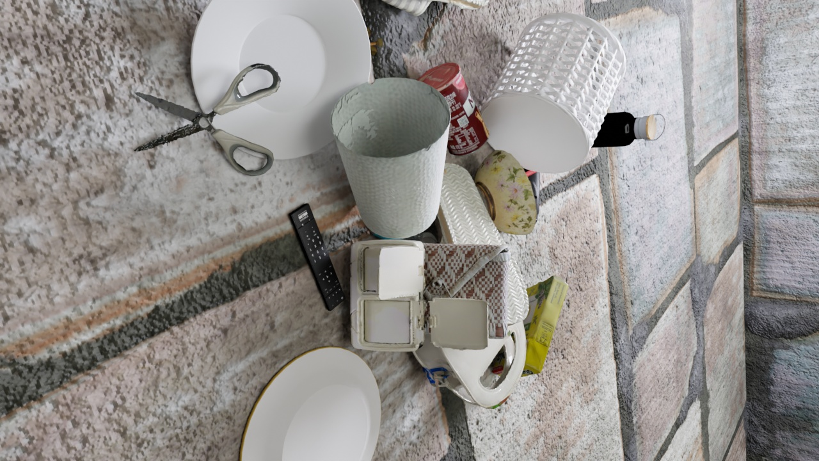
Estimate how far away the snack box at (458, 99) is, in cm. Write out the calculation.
Edges: (436, 66), (473, 151)
Actual span across the view: about 13.8 cm
Apparent span = sqrt((473 - 436)^2 + (151 - 66)^2) = 93 px
Focal length: about 590 px
Distance = focal length * actual span / apparent span = 590 * 13.8 / 93 = 87.5 cm
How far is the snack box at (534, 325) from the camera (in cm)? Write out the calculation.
Edges: (566, 282), (521, 375)
Actual span across the view: about 18.2 cm
Apparent span = sqrt((566 - 521)^2 + (375 - 282)^2) = 103 px
Distance = focal length * actual span / apparent span = 590 * 18.2 / 103 = 104.3 cm
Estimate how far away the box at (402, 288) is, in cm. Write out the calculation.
Edges: (349, 308), (488, 308)
Actual span across the view: about 16.9 cm
Apparent span = 488 - 349 = 139 px
Distance = focal length * actual span / apparent span = 590 * 16.9 / 139 = 71.7 cm
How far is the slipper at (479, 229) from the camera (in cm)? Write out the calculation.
Edges: (445, 165), (523, 320)
Actual span across the view: about 25.6 cm
Apparent span = sqrt((523 - 445)^2 + (320 - 165)^2) = 174 px
Distance = focal length * actual span / apparent span = 590 * 25.6 / 174 = 86.8 cm
